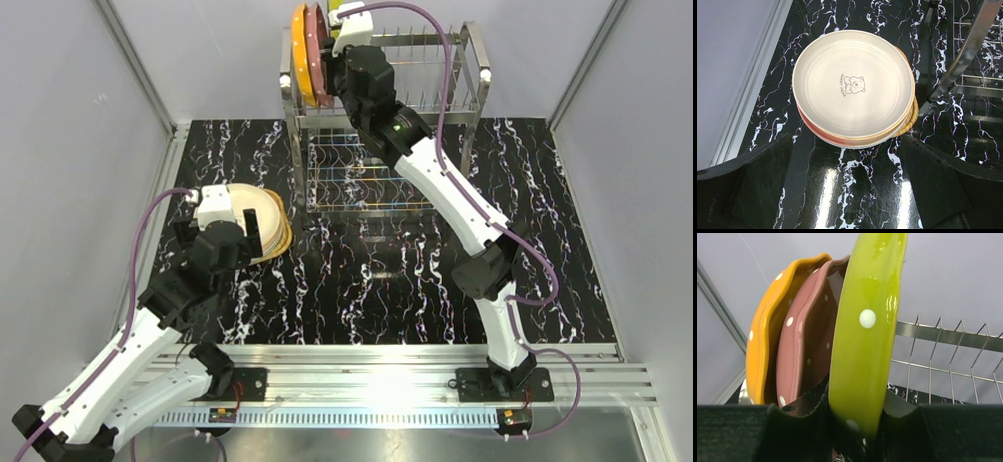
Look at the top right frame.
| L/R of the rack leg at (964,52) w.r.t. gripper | right |
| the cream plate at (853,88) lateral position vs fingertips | right: 5mm |
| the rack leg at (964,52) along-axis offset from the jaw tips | 145mm |
